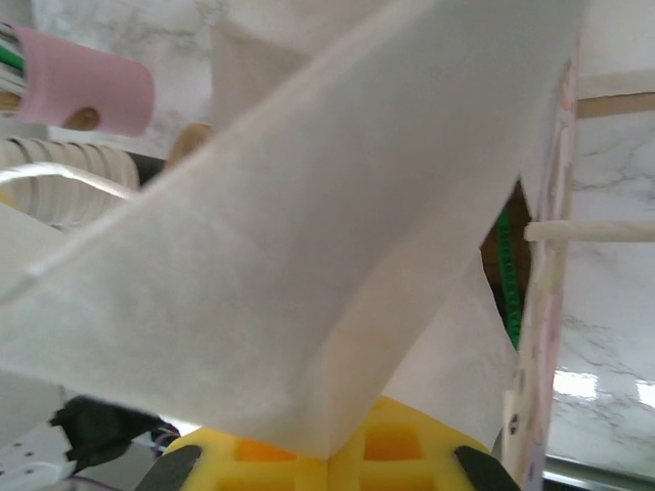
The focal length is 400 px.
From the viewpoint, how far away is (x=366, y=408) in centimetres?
7.6

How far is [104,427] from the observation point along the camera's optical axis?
518 mm

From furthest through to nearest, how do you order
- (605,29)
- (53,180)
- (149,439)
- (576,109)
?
(149,439)
(53,180)
(576,109)
(605,29)

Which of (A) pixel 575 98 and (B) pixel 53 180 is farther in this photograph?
(B) pixel 53 180

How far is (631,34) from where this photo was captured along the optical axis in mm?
270

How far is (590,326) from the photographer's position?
0.316 m

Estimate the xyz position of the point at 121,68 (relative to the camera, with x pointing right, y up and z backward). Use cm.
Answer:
(-27.1, 23.8, -52.5)

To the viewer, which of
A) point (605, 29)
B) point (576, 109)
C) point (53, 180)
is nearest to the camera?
point (605, 29)

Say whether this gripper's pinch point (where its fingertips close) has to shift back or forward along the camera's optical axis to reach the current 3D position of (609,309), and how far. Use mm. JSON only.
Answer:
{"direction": "forward", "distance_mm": 215}

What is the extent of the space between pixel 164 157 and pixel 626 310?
0.553m

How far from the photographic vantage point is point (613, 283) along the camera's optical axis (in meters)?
0.305

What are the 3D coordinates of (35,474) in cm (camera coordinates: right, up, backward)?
(-32.8, -25.3, -45.0)

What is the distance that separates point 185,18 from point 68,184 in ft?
0.905

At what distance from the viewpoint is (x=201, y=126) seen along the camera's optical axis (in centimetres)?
41.5

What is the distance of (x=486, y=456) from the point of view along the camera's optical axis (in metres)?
0.061

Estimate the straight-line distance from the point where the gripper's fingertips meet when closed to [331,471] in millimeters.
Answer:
35

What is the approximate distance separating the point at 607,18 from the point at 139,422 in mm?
679

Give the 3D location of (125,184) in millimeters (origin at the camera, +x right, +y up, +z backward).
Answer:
(-218, 69, -432)

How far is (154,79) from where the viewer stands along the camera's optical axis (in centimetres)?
55.8

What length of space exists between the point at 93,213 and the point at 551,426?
48.0 centimetres

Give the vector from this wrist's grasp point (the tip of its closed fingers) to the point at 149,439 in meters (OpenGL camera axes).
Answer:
(-0.283, -0.268, -0.543)

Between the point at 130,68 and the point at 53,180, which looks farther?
the point at 130,68

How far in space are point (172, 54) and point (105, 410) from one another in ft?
1.590

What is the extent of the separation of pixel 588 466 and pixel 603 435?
0.031m

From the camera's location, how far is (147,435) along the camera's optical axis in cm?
61.7

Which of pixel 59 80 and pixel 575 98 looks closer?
pixel 575 98

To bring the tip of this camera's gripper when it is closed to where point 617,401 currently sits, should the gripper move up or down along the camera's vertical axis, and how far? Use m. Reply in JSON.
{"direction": "down", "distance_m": 0.083}
